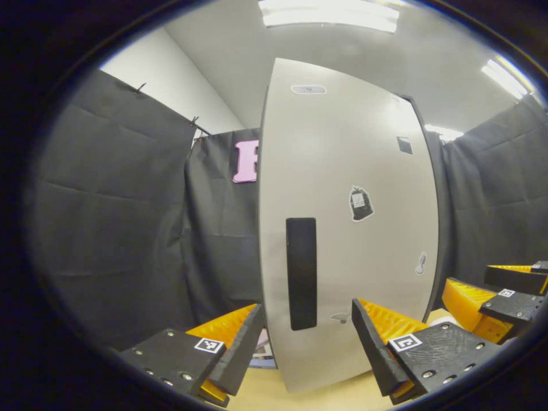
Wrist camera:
Input: Distance of point (x=242, y=120) from the lens, in feet? Roughly is fine.
Output: Approx. 11 ft
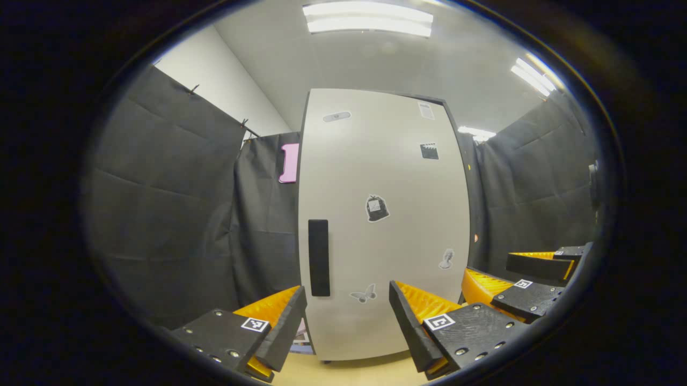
Input: Distance of point (x=485, y=160) from the lens, in feet? Roughly is fine.
Output: Approx. 3 ft
